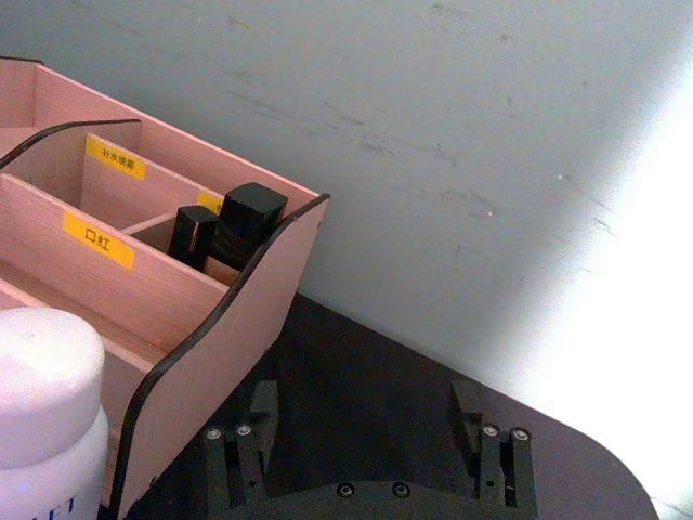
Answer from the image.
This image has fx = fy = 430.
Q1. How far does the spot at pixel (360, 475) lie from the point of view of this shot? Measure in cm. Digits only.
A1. 28.0

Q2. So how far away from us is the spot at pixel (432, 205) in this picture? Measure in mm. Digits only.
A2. 391

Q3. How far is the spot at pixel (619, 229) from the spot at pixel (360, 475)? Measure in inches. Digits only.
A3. 11.3

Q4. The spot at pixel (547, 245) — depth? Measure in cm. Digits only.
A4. 37.4

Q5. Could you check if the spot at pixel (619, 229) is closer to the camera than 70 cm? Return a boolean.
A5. true

